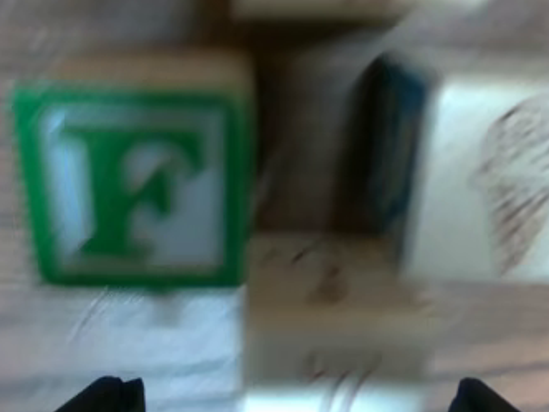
Q: If the photo were cut along a vertical line running between the cream cube near 516,134 and the green-faced cube near 134,141, which piece would hold the cream cube near 516,134, the left or right one?
A. left
B. right
A: B
Q: If the green-faced cube near 134,141 and the cream cube near 516,134 were packed into a tray keeping their left-to-right order from the photo, which end would the green-faced cube near 134,141 go in, right or left?
A. left
B. right
A: A
